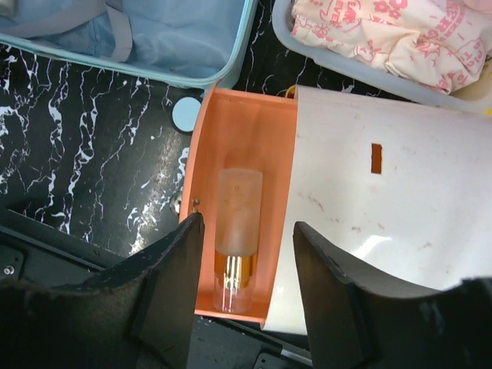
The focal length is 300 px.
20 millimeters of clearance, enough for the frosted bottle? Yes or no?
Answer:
no
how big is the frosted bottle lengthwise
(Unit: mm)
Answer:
121
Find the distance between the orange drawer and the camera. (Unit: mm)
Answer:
250
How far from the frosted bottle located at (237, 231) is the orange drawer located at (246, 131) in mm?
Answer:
82
